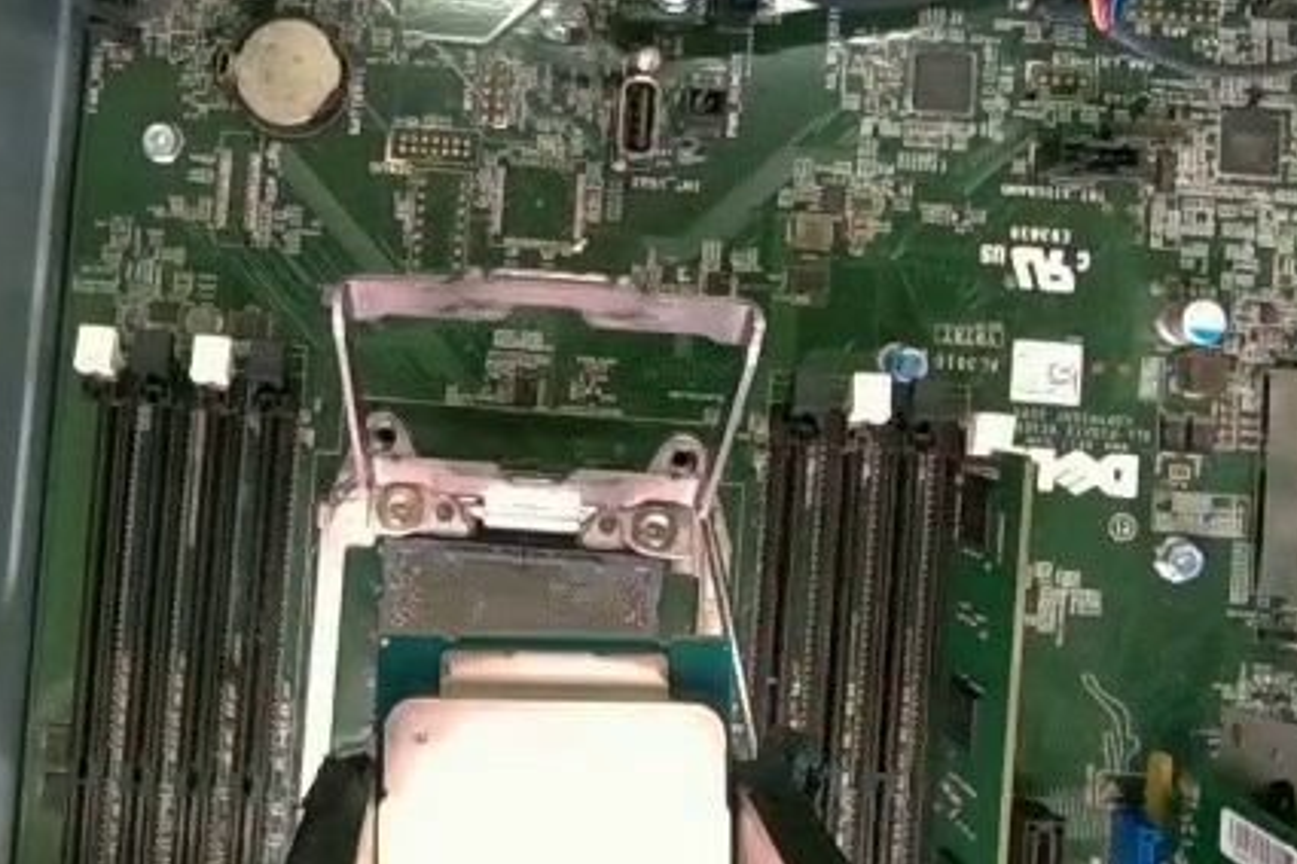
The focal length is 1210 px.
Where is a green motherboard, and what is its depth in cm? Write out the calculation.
Pixel: (971, 209)
Opposite edges: (54, 425), (1269, 446)
Span in pixels = √((1269 − 54)² + (446 − 425)²) = 1215 px
Real span ≈ 22.7 cm
Distance from the camera = focal length × real span ÷ span in pixels = 1210 × 22.7 ÷ 1215 = 22.6 cm
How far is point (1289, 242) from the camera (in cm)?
22.4
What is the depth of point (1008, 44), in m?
0.228
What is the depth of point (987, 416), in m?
0.204
